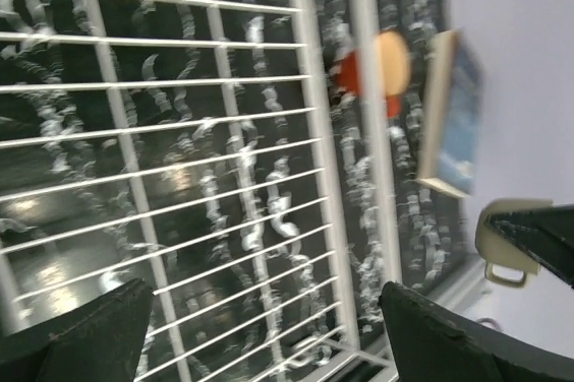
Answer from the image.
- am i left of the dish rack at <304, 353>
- yes
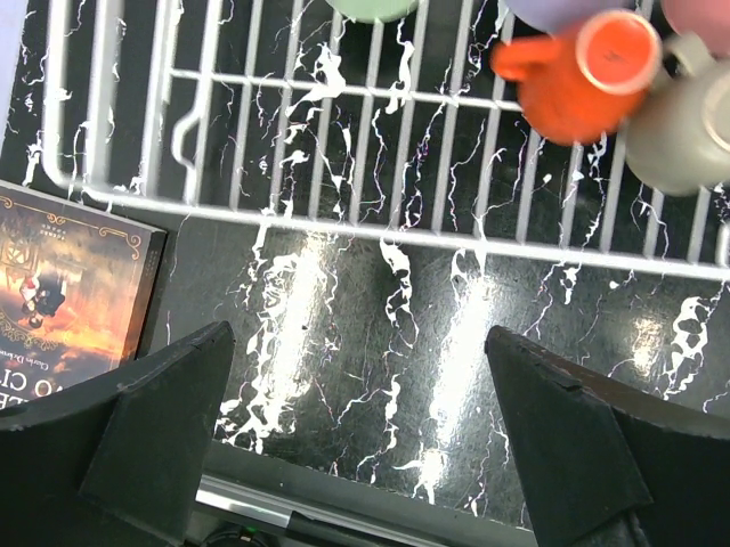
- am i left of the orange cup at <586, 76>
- yes
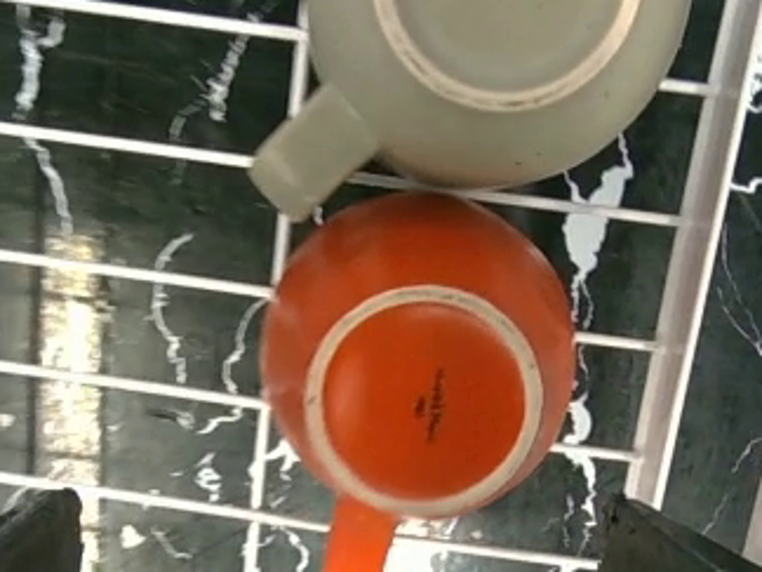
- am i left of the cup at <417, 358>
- yes
